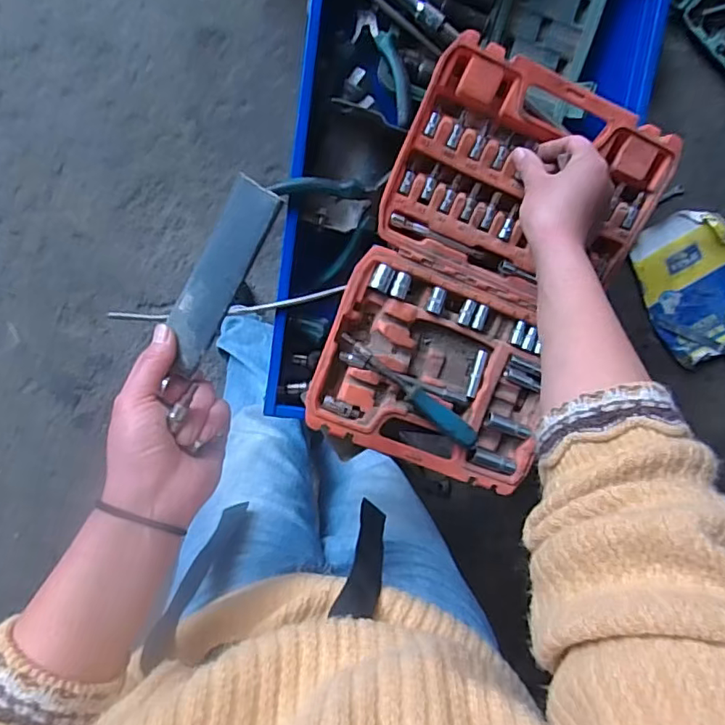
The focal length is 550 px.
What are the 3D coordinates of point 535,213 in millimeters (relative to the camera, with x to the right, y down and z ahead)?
(140, -120, 442)

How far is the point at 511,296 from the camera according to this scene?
0.550 metres

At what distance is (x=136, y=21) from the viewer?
3.674 ft

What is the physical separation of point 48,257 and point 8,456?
474 millimetres

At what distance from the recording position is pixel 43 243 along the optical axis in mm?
1208

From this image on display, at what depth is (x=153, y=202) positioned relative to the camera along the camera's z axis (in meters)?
1.188

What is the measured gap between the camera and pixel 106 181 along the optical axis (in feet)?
3.892

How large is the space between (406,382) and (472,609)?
0.225 m

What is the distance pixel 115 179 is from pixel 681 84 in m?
1.184

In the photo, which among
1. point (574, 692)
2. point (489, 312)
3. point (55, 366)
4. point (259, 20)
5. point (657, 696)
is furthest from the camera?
point (55, 366)

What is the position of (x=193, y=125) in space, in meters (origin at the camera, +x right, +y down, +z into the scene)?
(-0.355, -0.498, 1.160)

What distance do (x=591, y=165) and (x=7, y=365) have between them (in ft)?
4.206

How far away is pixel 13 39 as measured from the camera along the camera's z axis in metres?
1.119

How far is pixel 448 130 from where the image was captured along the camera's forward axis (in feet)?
1.629

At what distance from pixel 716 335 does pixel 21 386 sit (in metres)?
1.579

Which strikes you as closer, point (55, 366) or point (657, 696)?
point (657, 696)

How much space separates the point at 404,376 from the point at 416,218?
0.504ft

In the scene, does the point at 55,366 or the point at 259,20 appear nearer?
the point at 259,20

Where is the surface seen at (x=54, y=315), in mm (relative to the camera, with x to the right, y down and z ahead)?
(-686, -105, 1230)

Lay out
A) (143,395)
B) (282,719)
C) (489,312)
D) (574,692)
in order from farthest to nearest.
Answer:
(489,312)
(143,395)
(282,719)
(574,692)

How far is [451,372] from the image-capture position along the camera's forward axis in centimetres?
57.1

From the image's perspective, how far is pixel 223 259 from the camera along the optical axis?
0.372 metres

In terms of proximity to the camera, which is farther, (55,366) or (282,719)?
(55,366)
